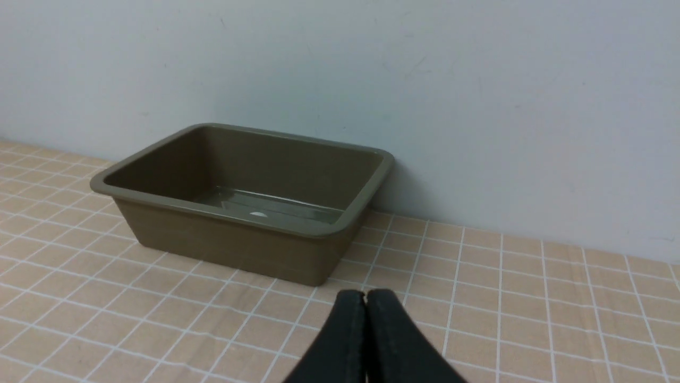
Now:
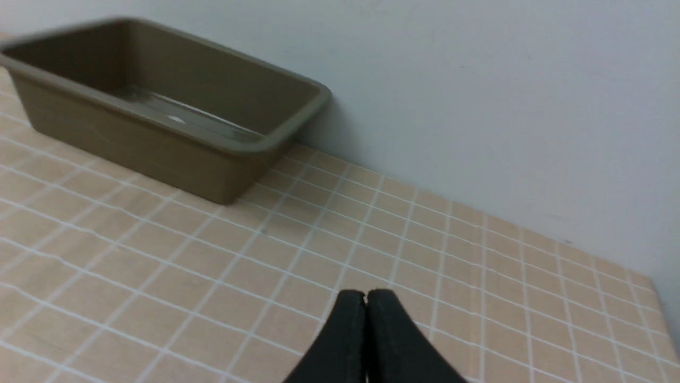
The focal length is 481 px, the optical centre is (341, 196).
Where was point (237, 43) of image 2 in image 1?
[303, 130]
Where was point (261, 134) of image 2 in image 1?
[338, 209]
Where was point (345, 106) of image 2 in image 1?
[414, 167]
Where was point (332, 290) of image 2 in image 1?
hidden
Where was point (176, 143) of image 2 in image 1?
[267, 238]
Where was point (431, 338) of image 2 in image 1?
out of view
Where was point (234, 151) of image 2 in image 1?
[321, 236]
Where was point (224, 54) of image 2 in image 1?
[294, 143]
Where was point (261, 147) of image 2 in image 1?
[344, 227]
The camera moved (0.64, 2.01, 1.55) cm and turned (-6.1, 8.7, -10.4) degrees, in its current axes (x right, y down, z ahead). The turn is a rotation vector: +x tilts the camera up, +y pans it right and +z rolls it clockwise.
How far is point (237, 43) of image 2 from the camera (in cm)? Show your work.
Same point in image 1: (303, 130)
Lens distortion: small
With the camera's turn undone = (303, 130) rotated by (6.1, -8.7, 10.4) degrees = (245, 62)
Shift in y = 62 - 43 = 19 px
Pixels from centre = 62 - 196 = -134 px
Depth = (focal length * move down - pixels from centre * move ahead) / shift = (481 * 2.01 - (-134) * 1.55) / 19 = (966.81 - (-207.7)) / 19 = 1174.51 / 19 = 61.8 cm
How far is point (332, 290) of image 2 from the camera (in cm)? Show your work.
Same point in image 1: hidden, so can't triangulate
Depth by eye: about 43.6 cm
